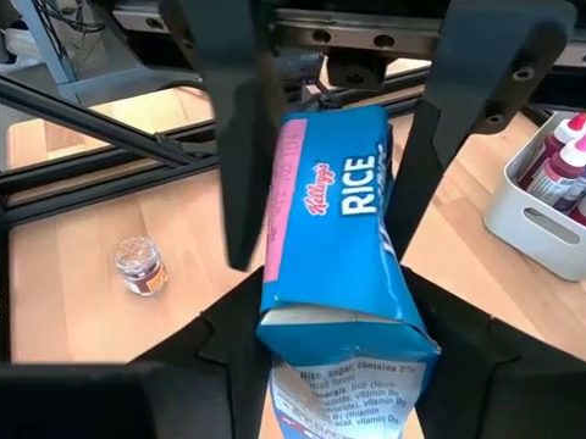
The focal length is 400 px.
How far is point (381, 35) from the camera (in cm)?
12.6
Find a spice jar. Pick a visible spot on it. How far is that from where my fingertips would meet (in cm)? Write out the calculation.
Where the fingertips would meet: pixel (337, 284), depth ≈ 10.9 cm
Spice jar: pixel (138, 260), depth ≈ 37.1 cm
Ahead = object depth − fingertip depth = 37.1 − 10.9 = 26.2 cm
Right of the fingertips ≈ -16.1 cm
Down from the fingertips ≈ 2.3 cm
Distance = √(ahead² + right² + down²) = √(26.2² + (-16.1)² + 2.3²) = 30.8 cm
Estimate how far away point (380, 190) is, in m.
0.093
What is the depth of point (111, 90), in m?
1.675
